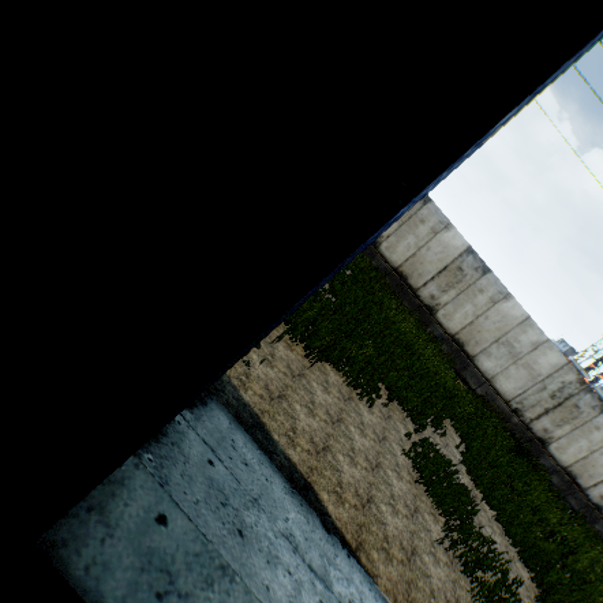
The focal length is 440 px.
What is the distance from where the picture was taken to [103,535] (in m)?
2.47

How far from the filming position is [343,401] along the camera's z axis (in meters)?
7.83

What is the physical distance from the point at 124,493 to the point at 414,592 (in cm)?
458

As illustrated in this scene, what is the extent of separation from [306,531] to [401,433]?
498 centimetres

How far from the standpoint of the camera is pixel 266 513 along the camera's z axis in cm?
400

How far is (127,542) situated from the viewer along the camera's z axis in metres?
2.54

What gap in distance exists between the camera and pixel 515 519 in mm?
10308

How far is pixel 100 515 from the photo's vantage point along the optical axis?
255cm

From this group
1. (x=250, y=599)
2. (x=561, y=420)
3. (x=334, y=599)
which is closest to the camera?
(x=250, y=599)

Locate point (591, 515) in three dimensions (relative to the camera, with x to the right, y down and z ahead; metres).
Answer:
(12.32, 9.12, 17.32)

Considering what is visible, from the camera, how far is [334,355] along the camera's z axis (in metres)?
8.36

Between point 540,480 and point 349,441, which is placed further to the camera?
point 540,480

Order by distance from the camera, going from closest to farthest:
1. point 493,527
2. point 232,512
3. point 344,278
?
point 232,512, point 493,527, point 344,278

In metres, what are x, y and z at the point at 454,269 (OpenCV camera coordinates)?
(6.28, -1.22, 17.54)

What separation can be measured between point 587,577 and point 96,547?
14.0m

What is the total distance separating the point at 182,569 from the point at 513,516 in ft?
35.1

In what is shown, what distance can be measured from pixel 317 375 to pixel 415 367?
5253 mm

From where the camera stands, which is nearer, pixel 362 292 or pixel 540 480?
pixel 362 292

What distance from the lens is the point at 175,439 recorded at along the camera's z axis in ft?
11.9

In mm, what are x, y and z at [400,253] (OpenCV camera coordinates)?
(4150, -1918, 18067)

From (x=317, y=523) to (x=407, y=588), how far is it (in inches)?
69.2

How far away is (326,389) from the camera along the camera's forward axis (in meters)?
7.66

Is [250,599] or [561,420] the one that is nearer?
[250,599]
